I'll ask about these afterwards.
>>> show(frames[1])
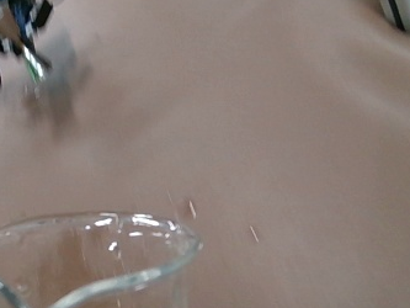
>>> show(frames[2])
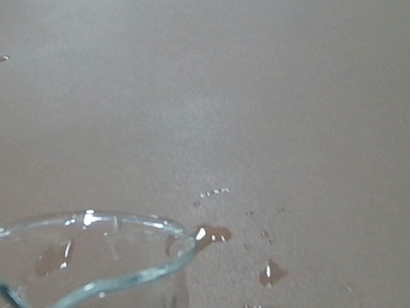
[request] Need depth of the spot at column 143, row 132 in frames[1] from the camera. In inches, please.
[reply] 21.9 in
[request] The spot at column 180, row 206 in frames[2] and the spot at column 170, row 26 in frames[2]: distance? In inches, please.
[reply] 7.3 in
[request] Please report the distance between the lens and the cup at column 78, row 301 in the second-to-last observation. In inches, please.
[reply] 3.6 in
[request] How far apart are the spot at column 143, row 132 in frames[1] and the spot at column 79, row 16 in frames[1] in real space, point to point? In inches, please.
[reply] 22.6 in
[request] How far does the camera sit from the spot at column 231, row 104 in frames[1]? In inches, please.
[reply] 20.1 in
